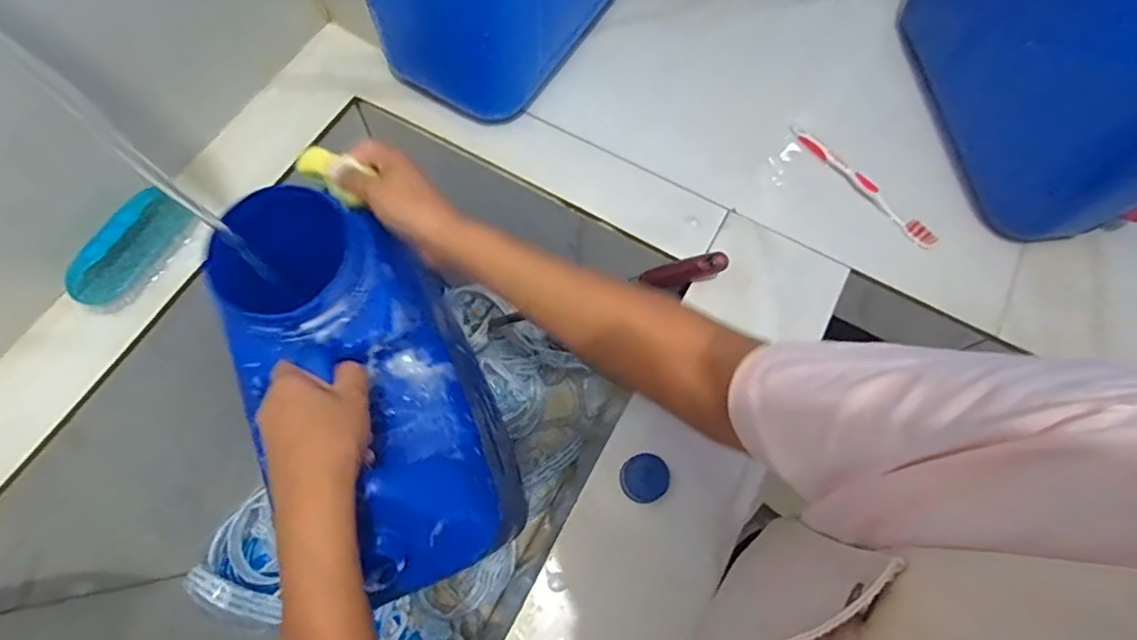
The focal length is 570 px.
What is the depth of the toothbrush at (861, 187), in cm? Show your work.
Opposite edges: (792, 127), (933, 245)
Real size across the line of sight ≈ 18.6 cm
Size in pixels = √((933 − 792)² + (245 − 127)²) = 184 px
Depth = focal length × real size / size in pixels = 570 × 18.6 / 184 = 57.6 cm
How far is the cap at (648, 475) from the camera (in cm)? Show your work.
Opposite edges: (619, 478), (670, 478)
Real size across the line of sight ≈ 4.2 cm
Size in pixels = 670 − 619 = 51 px
Depth = focal length × real size / size in pixels = 570 × 4.2 / 51 = 46.9 cm
